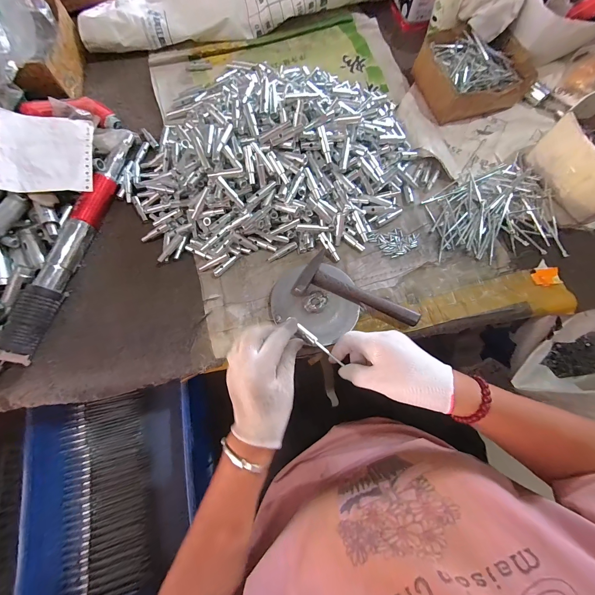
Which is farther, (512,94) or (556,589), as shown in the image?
(512,94)

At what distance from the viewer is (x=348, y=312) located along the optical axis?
39.0 cm

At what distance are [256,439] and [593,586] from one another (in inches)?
10.67

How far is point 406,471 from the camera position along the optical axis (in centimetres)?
30.0

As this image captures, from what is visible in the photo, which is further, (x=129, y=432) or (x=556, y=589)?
(x=129, y=432)

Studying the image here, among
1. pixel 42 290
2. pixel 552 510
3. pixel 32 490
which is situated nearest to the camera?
pixel 552 510

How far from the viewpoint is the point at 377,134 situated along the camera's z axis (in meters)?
0.44

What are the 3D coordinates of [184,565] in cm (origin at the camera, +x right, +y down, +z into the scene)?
(-12.2, 28.8, 29.1)

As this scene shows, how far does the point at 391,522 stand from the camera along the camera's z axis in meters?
0.26

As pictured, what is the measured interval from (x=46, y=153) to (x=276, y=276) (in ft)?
1.30

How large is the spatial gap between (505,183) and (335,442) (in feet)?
1.68

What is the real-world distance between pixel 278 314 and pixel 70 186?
371 mm

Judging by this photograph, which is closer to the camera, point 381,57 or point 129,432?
point 381,57

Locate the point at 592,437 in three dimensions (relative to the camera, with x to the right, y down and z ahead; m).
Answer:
(0.304, 0.144, 0.279)

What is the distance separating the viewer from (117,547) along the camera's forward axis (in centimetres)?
54.0

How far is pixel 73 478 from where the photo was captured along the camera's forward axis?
1.750ft

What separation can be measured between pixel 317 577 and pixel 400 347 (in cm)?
22.2

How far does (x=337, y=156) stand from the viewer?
0.42 meters

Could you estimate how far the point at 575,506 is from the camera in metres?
0.26

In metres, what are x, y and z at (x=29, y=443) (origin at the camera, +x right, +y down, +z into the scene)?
(-0.487, 0.265, 0.493)

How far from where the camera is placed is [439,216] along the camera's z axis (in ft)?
1.49

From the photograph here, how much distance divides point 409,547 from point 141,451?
58.0cm

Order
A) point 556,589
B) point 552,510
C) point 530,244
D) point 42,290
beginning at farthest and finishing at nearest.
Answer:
point 530,244 → point 42,290 → point 552,510 → point 556,589
